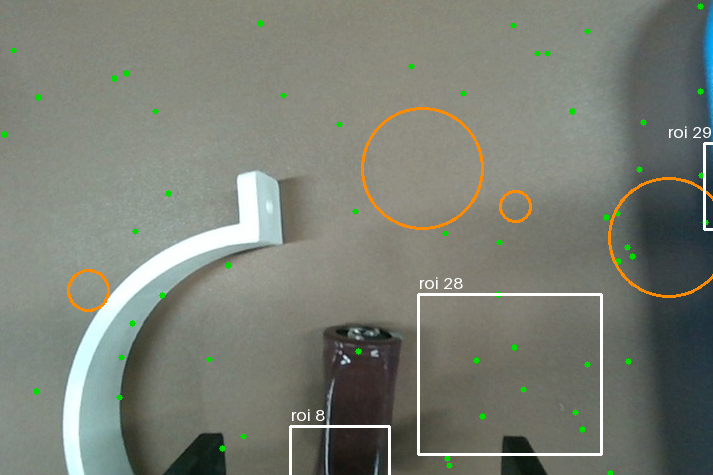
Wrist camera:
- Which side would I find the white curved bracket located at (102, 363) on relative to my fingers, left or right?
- Left
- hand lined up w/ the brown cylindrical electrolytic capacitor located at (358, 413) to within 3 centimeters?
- Yes
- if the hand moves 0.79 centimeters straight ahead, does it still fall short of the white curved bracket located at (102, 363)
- Yes
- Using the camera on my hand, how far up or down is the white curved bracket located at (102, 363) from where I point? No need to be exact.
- Up by 3 centimeters
